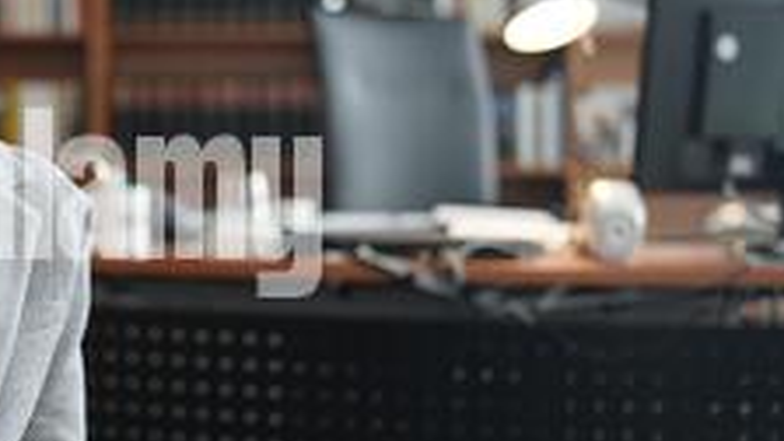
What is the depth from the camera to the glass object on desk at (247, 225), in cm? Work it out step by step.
Edge pixels: (258, 170), (258, 260)
Actual size parallel to the image plane ≈ 14.5 cm
Size in the image = 260 − 170 = 90 px
Focal length ≈ 1970 px
Depth = focal length × actual size ÷ size in the image = 1970 × 14.5 ÷ 90 = 317.4 cm
